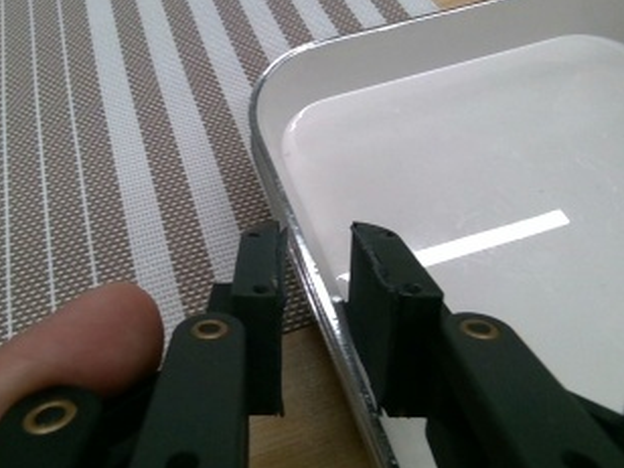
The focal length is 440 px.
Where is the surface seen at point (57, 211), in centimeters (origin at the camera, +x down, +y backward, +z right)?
(-0.7, -13.8, -8.4)

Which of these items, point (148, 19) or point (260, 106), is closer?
point (260, 106)

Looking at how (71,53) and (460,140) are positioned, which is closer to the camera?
(460,140)

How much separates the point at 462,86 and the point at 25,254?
0.515 feet

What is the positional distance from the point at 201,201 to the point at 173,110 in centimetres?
4.4

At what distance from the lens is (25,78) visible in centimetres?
16.9

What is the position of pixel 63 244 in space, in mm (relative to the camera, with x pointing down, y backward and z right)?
(3, -132, -78)

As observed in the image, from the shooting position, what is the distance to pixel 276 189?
0.344ft

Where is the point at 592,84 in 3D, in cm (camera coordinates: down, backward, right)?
(-5.2, -16.1, 9.7)

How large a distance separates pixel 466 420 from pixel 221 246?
9.2 cm

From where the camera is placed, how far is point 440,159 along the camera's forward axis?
0.142 metres

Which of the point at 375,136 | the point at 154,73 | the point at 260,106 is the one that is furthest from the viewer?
the point at 154,73

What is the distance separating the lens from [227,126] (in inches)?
6.28

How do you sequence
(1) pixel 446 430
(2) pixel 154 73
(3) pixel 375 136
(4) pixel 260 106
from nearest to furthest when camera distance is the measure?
(1) pixel 446 430
(4) pixel 260 106
(3) pixel 375 136
(2) pixel 154 73

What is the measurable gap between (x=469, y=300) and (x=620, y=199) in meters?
0.061

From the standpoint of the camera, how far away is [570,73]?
164 mm

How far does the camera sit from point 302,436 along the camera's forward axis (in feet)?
0.354

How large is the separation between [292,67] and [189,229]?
0.192ft

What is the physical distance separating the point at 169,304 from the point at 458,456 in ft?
0.286

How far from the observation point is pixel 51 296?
0.407 ft

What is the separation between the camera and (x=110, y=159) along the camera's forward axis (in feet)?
0.492

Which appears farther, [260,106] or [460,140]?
[460,140]

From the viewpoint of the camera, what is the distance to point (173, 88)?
0.169m
